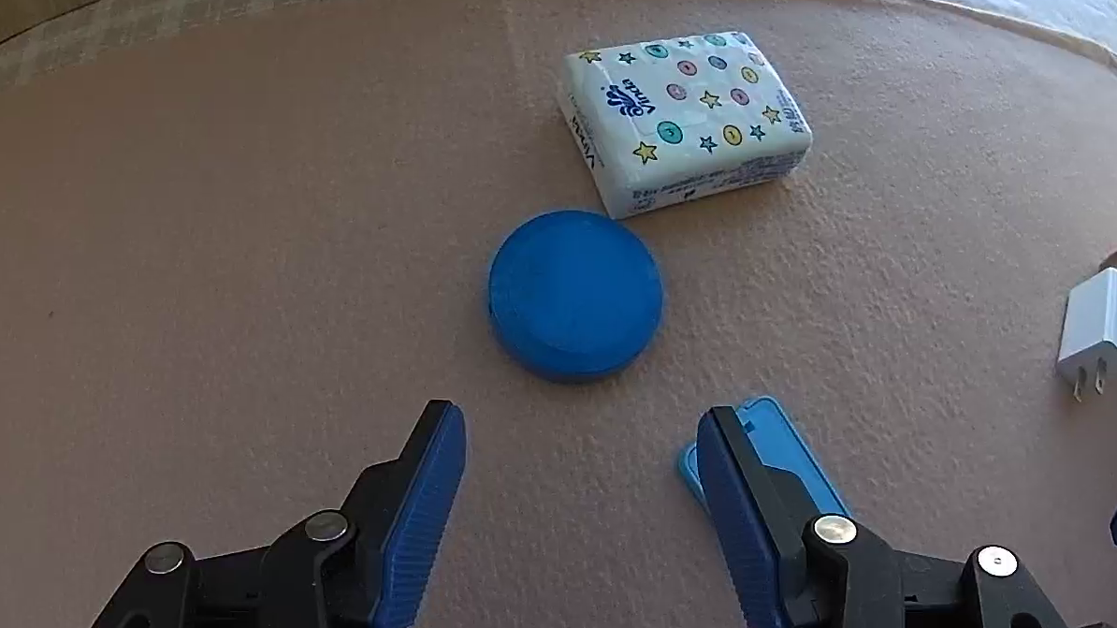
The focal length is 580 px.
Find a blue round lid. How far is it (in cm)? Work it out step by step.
Position in the image: (576, 295)
Edge pixels: (510, 234), (636, 359)
Size in the image = √((636 − 510)² + (359 − 234)²) = 177 px
Physical size ≈ 5.0 cm
Depth = focal length × physical size ÷ size in the image = 580 × 5.0 ÷ 177 = 16.4 cm
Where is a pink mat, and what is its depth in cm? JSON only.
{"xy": [158, 281], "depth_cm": 15.2}
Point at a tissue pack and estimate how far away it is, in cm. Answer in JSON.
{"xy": [687, 117], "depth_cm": 17.3}
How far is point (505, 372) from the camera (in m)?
0.161
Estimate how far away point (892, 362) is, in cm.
18.2
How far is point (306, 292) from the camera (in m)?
0.160
